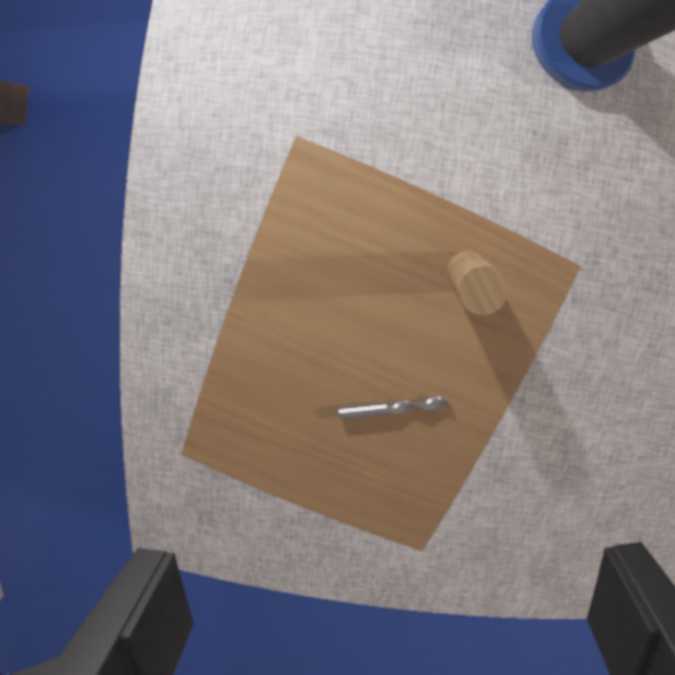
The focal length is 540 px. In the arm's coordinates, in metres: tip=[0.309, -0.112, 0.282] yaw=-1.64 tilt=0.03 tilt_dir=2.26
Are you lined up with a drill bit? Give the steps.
Drill bit: at (390, 408)
Where the gripper would land: (395, 281)
Gap right in the picture: about -0.006 m
Gap up in the picture: about -0.112 m
Picture right, in the arm's axes = (cos(yaw), sin(yaw)) = (cos(-1.64), sin(-1.64)) = (-0.069, -0.998)
Picture up, in the arm's axes = (-sin(yaw), cos(yaw)) = (0.998, -0.069)
Move = gap right * picture right + gap up * picture up = -0.006 * (-0.069, -0.998) + (-0.112) * (0.998, -0.069) = (-0.111, 0.014) m
New position = tip + move = (0.309, -0.112) + (-0.111, 0.014) = (0.198, -0.098) m
Distance to move = sqrt((-0.111)^2 + 0.014^2) = 0.112 m
Lined up (within 0.02 m)? 0.112 >= 0.02, so no
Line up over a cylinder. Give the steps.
Cylinder: at (477, 283)
Where the gripper would land: (395, 281)
Gap right in the picture: about 0.056 m
Gap up in the picture: about 0.014 m
Picture right, in the arm's axes = (cos(yaw), sin(yaw)) = (cos(-1.64), sin(-1.64)) = (-0.069, -0.998)
Picture up, in the arm's axes = (-sin(yaw), cos(yaw)) = (0.998, -0.069)
Move = gap right * picture right + gap up * picture up = 0.056 * (-0.069, -0.998) + 0.014 * (0.998, -0.069) = (0.010, -0.057) m
New position = tip + move = (0.309, -0.112) + (0.010, -0.057) = (0.319, -0.169) m
Distance to move = sqrt(0.010^2 + (-0.057)^2) = 0.058 m
Lined up already (within 0.02 m)? 0.058 >= 0.02, so no
